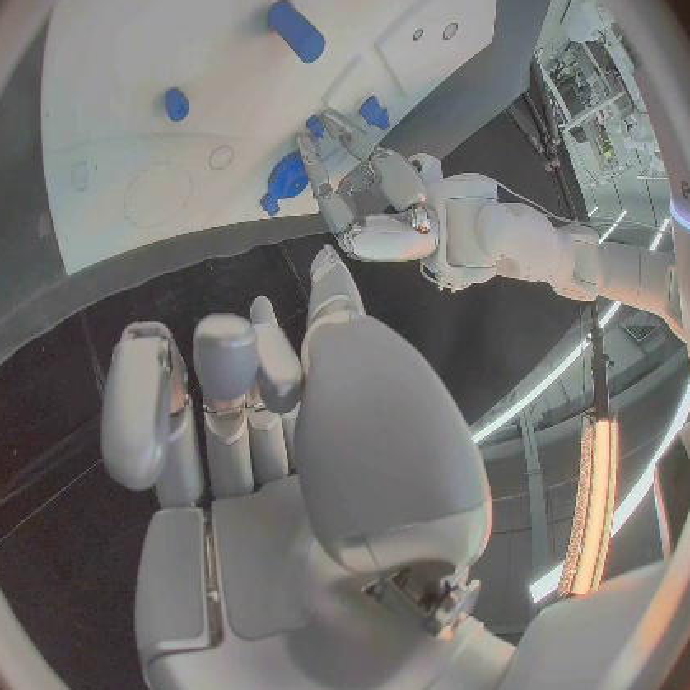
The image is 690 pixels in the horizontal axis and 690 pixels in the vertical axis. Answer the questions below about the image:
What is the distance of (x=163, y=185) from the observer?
0.419ft

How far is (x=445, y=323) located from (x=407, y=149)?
62.4 cm

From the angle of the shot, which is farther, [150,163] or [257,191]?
[257,191]

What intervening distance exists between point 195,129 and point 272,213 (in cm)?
15.0

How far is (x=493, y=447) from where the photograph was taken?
2635mm

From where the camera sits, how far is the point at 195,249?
0.234 meters

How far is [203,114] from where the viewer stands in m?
0.105

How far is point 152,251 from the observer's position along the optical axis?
175 millimetres

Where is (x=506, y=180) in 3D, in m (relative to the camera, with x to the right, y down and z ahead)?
(0.507, -0.399, 0.510)

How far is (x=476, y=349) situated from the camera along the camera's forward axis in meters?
0.888

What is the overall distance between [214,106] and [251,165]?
8.2cm

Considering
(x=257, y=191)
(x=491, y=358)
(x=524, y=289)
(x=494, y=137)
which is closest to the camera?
(x=257, y=191)

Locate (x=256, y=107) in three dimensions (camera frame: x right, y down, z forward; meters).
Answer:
(-0.070, -0.157, 0.132)

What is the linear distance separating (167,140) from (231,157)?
2.70 inches

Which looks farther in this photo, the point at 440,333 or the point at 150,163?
the point at 440,333

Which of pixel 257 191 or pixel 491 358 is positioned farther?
pixel 491 358

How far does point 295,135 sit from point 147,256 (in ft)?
0.637

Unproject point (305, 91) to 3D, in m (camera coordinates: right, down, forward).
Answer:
(-0.031, -0.182, 0.145)

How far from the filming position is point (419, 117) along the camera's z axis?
0.288 m

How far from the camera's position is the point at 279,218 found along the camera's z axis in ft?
1.067

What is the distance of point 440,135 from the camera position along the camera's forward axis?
1.302ft

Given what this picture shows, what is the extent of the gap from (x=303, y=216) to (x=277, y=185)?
0.539ft

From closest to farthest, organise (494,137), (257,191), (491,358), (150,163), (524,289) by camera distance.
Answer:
(150,163) < (257,191) < (494,137) < (524,289) < (491,358)
